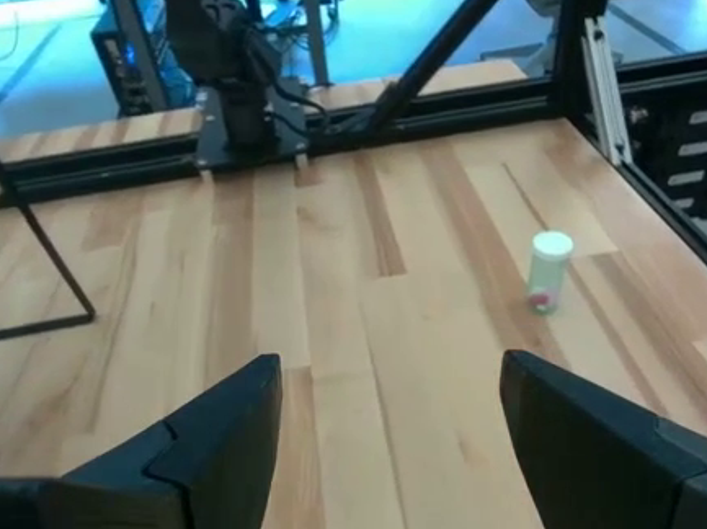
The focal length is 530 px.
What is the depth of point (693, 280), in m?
0.41
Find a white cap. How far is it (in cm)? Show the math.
Location: (552, 244)
Endpoints: (533, 247), (573, 247)
Size in the image = 573 - 533 = 40 px
Physical size ≈ 2.7 cm
Distance = focal length · physical size / size in the image = 530 · 2.7 / 40 = 35.8 cm
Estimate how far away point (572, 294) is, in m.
0.41
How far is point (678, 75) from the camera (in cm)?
61.7
